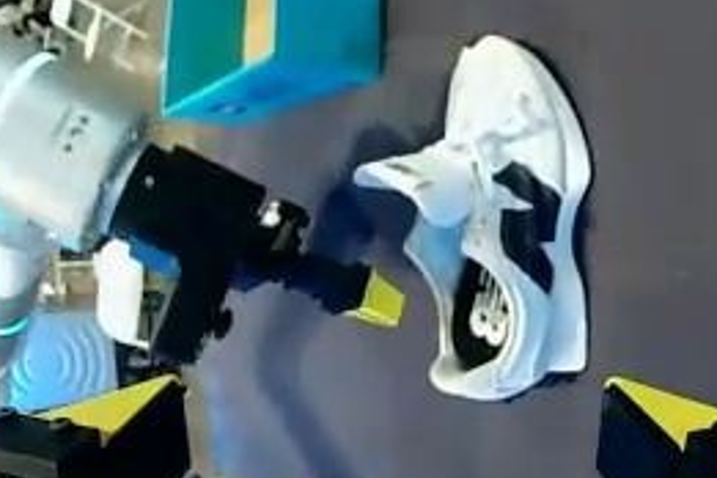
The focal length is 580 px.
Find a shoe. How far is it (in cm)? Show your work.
Location: (501, 188)
Opposite edges: (447, 99), (550, 371)
Size in pixels = √((550 − 447)² + (371 − 99)²) = 291 px
True size ≈ 22.6 cm
Distance = focal length × true size ÷ size in pixels = 580 × 22.6 ÷ 291 = 45.0 cm
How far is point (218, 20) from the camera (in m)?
0.89
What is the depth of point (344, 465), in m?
0.69
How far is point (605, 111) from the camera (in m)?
0.43
